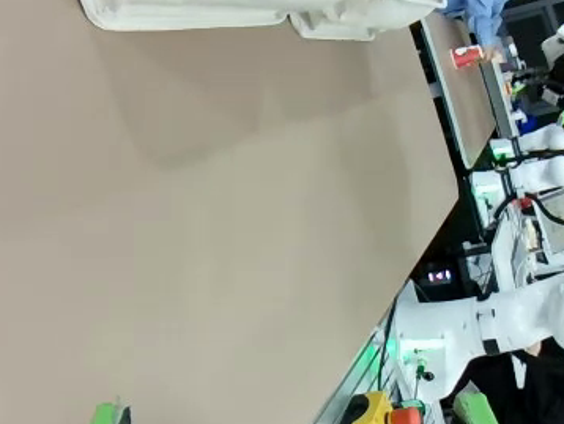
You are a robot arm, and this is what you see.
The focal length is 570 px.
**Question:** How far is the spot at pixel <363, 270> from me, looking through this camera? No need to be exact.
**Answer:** Roughly 597 millimetres.

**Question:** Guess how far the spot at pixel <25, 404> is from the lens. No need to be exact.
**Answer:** Close to 228 millimetres.

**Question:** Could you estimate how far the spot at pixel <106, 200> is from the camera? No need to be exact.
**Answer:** Around 306 millimetres.

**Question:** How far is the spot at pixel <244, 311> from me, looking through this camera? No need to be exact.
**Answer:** I'd say 394 millimetres.

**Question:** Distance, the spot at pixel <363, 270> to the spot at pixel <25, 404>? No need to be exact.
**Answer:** Looks like 421 millimetres.

